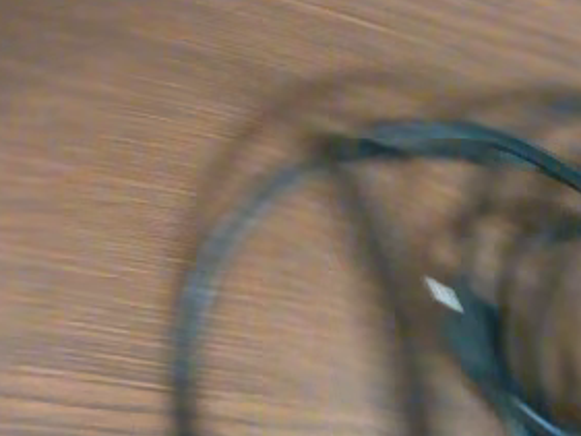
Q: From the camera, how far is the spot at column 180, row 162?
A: 23.0 cm.
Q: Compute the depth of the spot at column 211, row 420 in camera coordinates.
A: 21.8 cm.
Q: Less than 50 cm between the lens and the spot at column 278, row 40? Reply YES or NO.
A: YES.
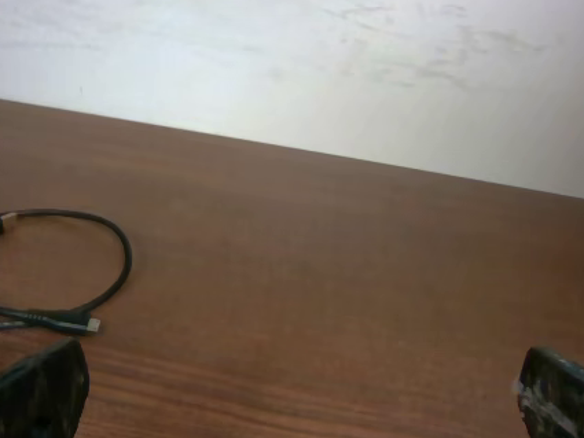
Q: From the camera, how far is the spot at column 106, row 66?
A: 60.2 cm.
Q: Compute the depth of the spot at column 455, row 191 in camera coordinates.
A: 58.0 cm.
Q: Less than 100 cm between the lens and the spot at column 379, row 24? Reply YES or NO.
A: YES.
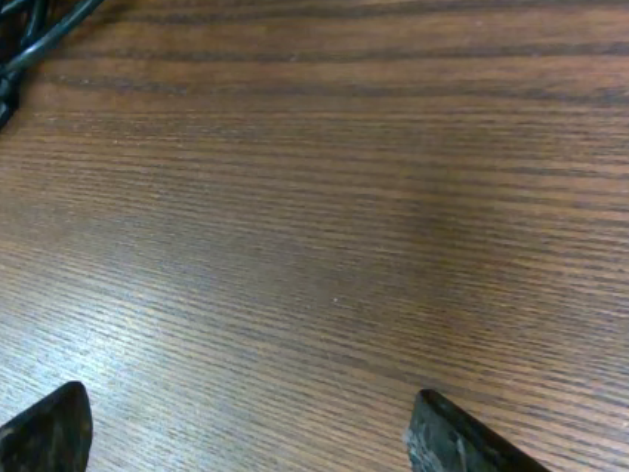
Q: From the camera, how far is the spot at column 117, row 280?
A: 16.1 cm.
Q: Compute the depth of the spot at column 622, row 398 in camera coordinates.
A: 10.8 cm.
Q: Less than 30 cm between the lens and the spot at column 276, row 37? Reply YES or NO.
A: YES.
